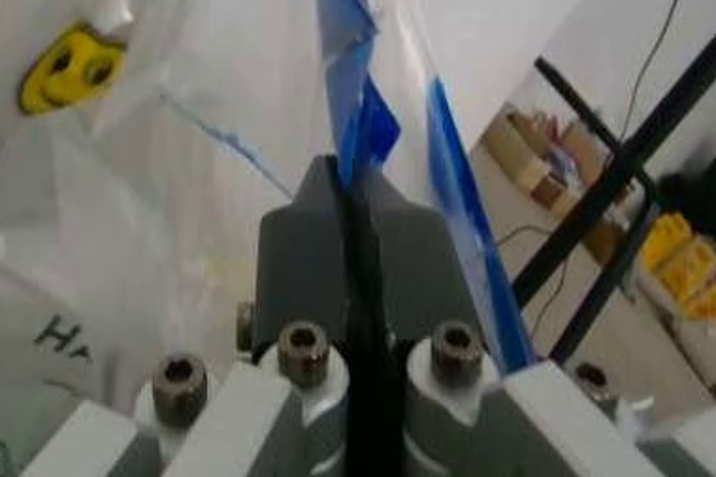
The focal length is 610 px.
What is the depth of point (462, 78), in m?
0.690
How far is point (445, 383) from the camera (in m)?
0.086
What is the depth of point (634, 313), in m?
3.868
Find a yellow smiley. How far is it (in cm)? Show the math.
Position in the image: (76, 70)
Opposite edges: (44, 53), (91, 96)
Apparent size = sqrt((91 - 44)^2 + (96 - 53)^2) = 64 px
Real size ≈ 4.6 cm
Distance from the camera = focal length * real size / apparent size = 610 * 4.6 / 64 = 43.8 cm
